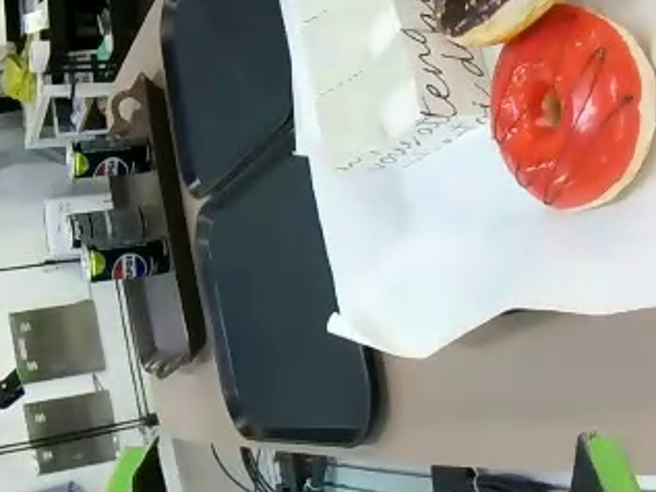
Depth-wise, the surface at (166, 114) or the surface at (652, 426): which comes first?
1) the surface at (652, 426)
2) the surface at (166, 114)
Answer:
1
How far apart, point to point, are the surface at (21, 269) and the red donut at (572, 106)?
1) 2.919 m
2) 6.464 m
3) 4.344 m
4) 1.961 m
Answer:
3
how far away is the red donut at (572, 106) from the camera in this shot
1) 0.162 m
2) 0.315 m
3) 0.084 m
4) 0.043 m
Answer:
2
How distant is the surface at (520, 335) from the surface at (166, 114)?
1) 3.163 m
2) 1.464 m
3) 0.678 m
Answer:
3
